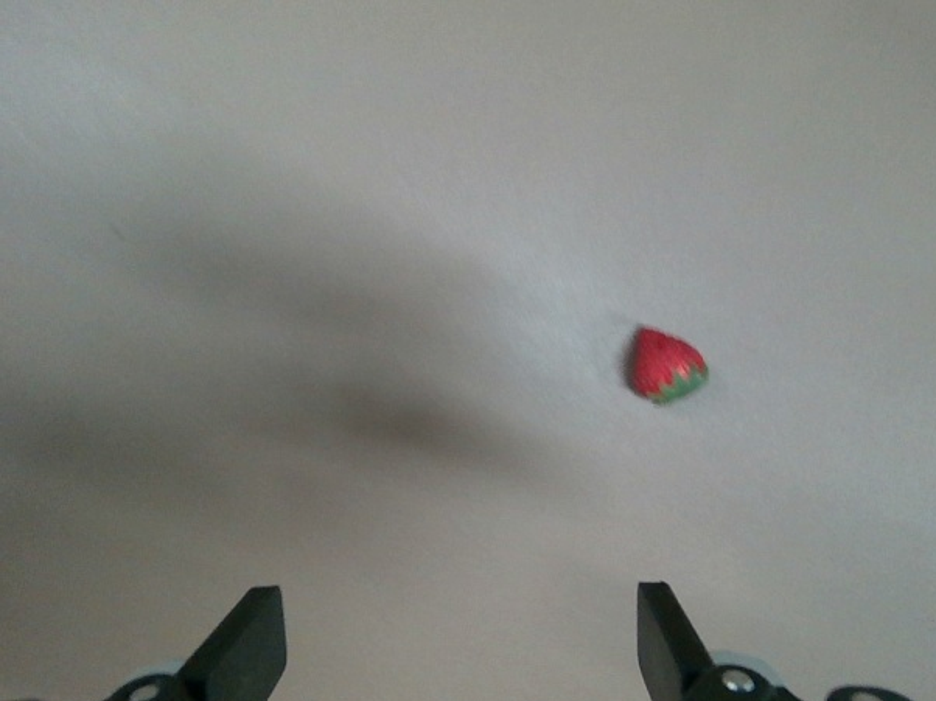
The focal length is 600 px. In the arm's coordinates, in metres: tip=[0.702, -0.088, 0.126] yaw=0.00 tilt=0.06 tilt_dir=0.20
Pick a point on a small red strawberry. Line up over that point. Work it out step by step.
Small red strawberry: at (669, 366)
Spot straight below the gripper: (460, 473)
Offset right in the picture ~ 0.092 m
Offset up in the picture ~ 0.052 m
Picture right, in the arm's axes = (cos(yaw), sin(yaw)) = (cos(0.00), sin(0.00)) = (1.000, 0.000)
Picture up, in the arm's axes = (-sin(yaw), cos(yaw)) = (0.000, 1.000)
Move = offset right * picture right + offset up * picture up = 0.092 * (1.000, 0.000) + 0.052 * (0.000, 1.000) = (0.092, 0.052) m
Target = tip + move = (0.702, -0.088) + (0.092, 0.052) = (0.794, -0.036) m
Length of the move = sqrt(0.092**2 + 0.052**2) = 0.106 m
Lined up already (within 0.02 m)? 0.106 >= 0.02, so no
